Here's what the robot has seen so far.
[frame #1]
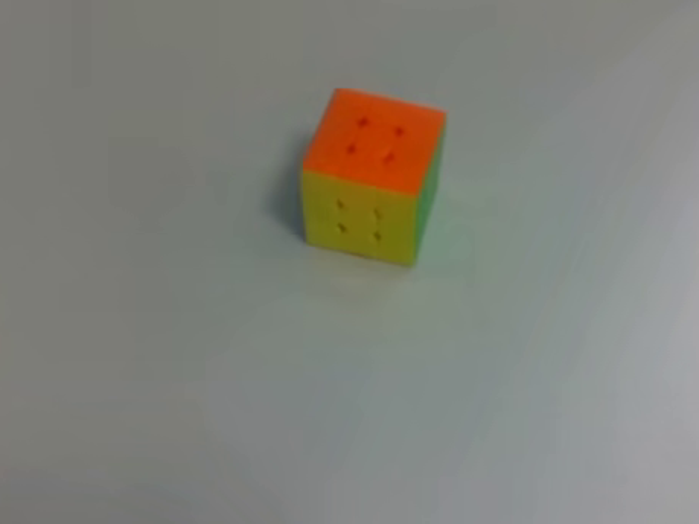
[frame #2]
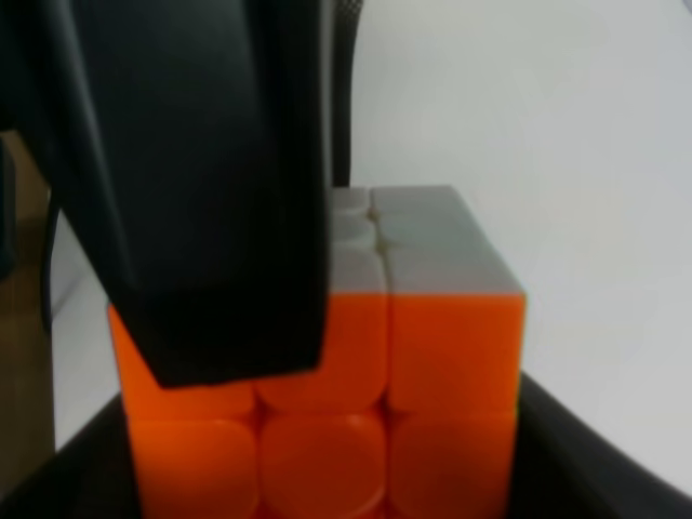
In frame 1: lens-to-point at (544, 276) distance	42.4 cm
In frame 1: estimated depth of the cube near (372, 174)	39.4 cm
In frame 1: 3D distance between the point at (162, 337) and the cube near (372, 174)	11.8 cm
